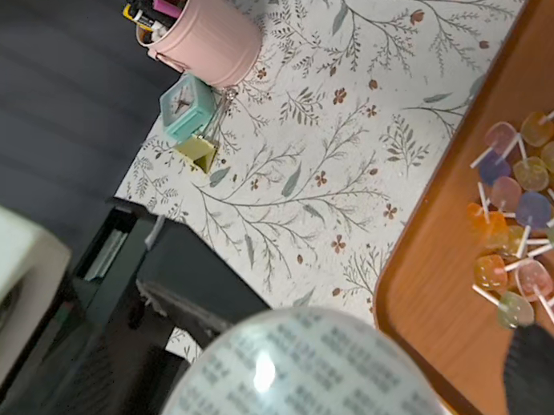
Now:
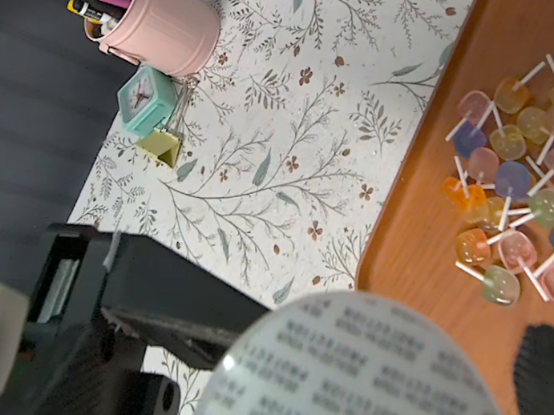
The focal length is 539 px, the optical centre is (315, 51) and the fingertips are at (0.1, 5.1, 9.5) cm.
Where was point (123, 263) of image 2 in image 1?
[161, 245]
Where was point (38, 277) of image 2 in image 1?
[91, 241]
